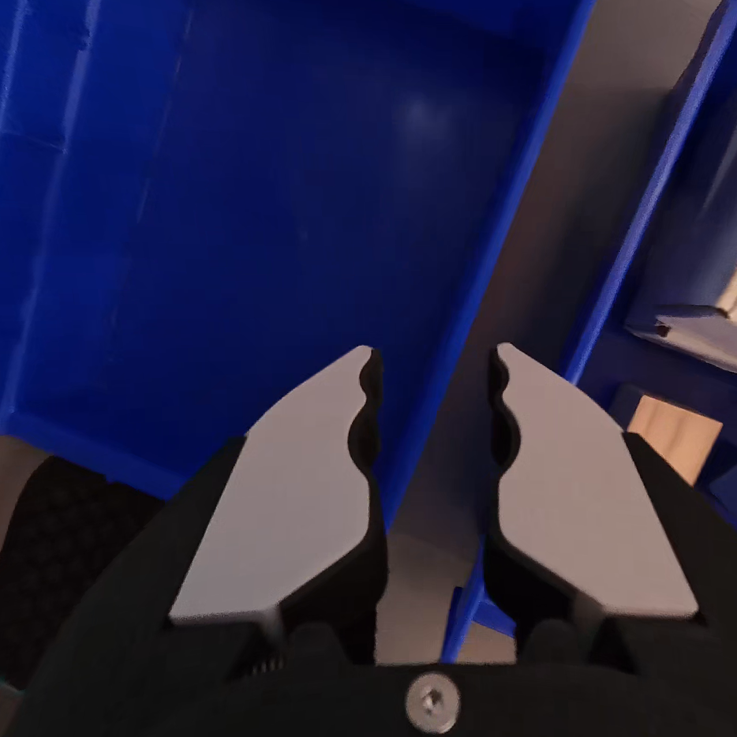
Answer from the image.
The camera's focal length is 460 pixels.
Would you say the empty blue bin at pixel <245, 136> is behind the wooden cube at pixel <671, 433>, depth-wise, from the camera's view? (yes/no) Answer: Yes
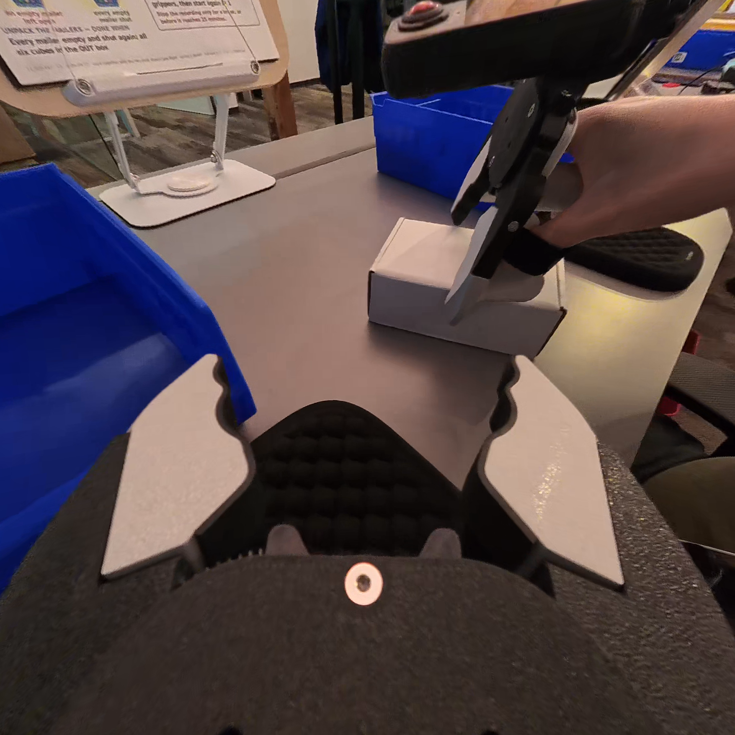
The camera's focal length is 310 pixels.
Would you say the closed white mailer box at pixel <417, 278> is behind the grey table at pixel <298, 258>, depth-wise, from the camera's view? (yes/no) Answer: No
